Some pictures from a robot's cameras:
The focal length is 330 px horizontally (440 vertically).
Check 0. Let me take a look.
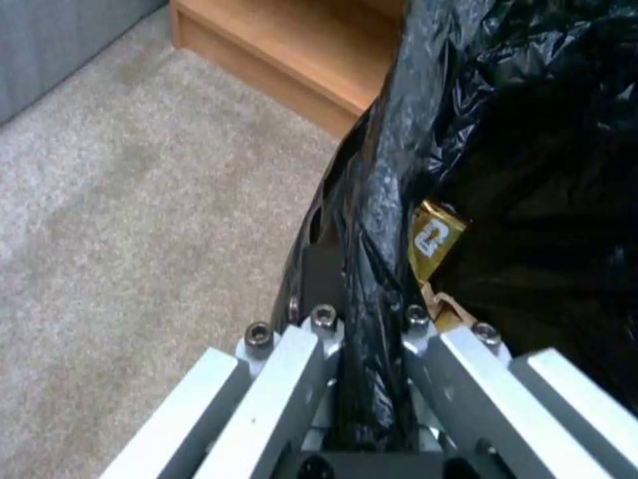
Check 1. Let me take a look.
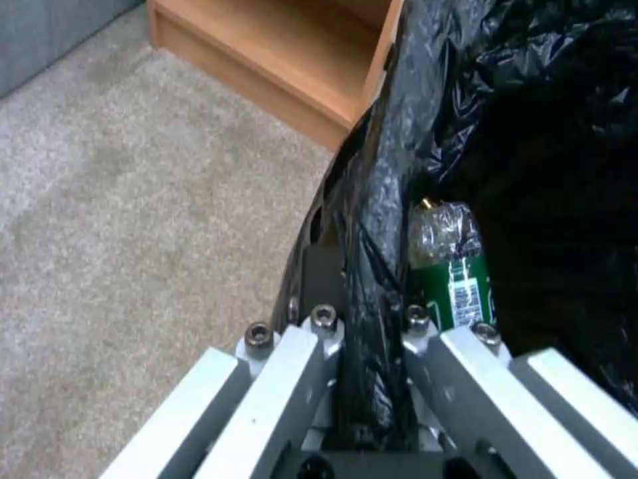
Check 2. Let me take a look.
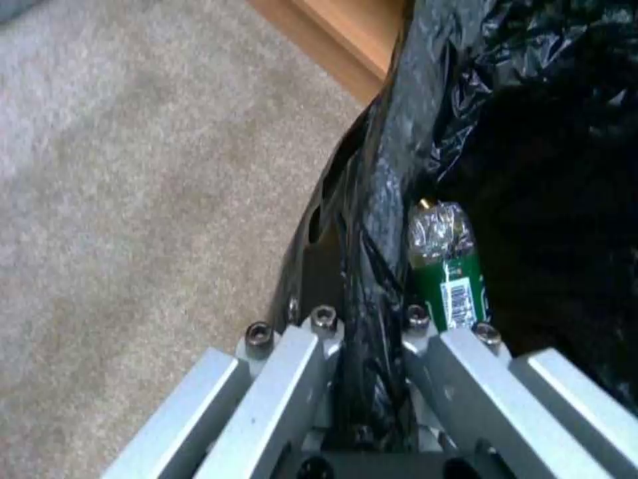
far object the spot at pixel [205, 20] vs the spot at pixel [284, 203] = The spot at pixel [205, 20]
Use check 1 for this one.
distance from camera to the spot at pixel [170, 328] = 368 mm
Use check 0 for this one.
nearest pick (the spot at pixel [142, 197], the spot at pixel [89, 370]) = The spot at pixel [89, 370]
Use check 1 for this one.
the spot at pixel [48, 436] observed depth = 295 mm
